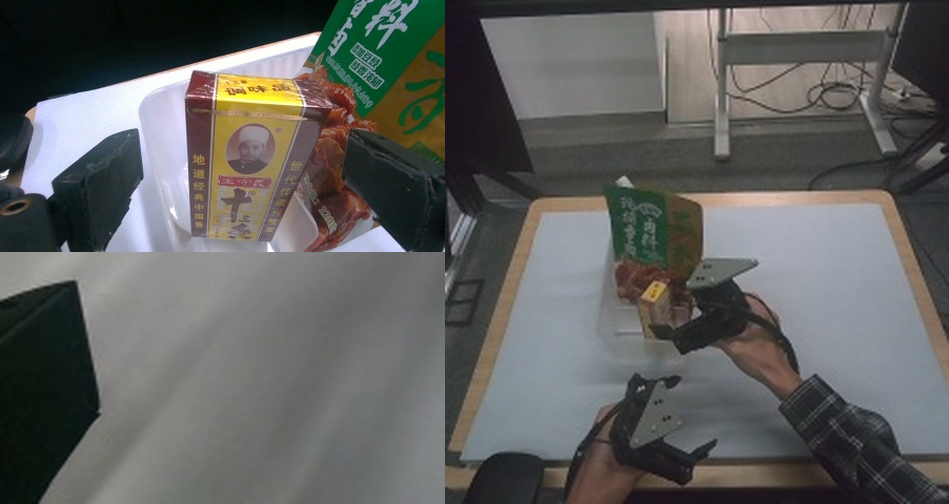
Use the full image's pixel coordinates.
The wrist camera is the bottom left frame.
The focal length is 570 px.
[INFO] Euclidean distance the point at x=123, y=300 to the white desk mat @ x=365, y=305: 8 centimeters
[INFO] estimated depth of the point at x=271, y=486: 15 centimeters
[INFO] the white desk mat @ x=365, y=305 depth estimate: 18 centimeters
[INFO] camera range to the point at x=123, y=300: 21 centimeters
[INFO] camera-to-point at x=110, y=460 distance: 17 centimeters
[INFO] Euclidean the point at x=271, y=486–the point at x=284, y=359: 4 centimeters
